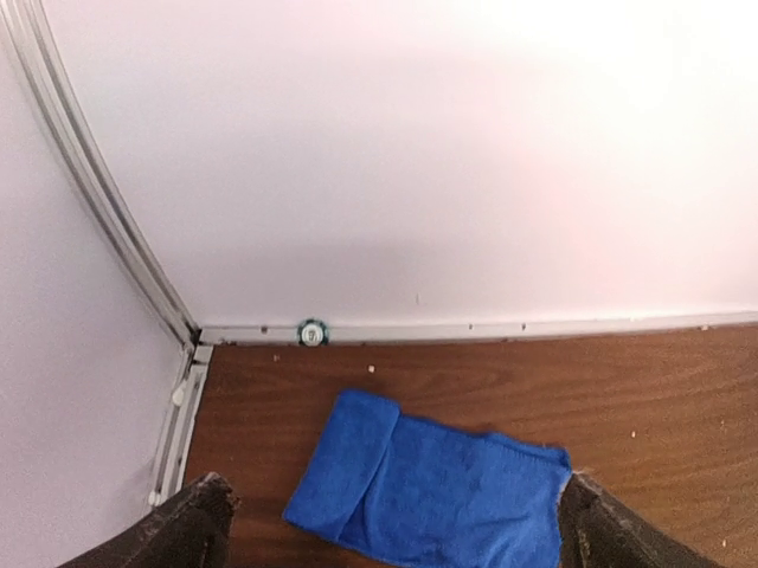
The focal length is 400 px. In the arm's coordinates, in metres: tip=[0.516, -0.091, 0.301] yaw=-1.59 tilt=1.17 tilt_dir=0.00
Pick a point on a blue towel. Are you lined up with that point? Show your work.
Blue towel: at (404, 490)
Where the gripper would land if lowered vertically: below the image
Offset right in the image ~ 0.003 m
Offset up in the image ~ 0.073 m
Image right, in the arm's axes = (cos(yaw), sin(yaw)) = (cos(-1.59), sin(-1.59)) = (-0.019, -1.000)
Image up, in the arm's axes = (-sin(yaw), cos(yaw)) = (1.000, -0.019)
Move = offset right * image right + offset up * image up = 0.003 * (-0.019, -1.000) + 0.073 * (1.000, -0.019) = (0.073, -0.004) m
Goal = tip + move = (0.516, -0.091) + (0.073, -0.004) = (0.589, -0.095) m
Length of the move = sqrt(0.073**2 + (-0.004)**2) = 0.073 m
Lined up (within 0.02 m)? 0.073 >= 0.02, so no
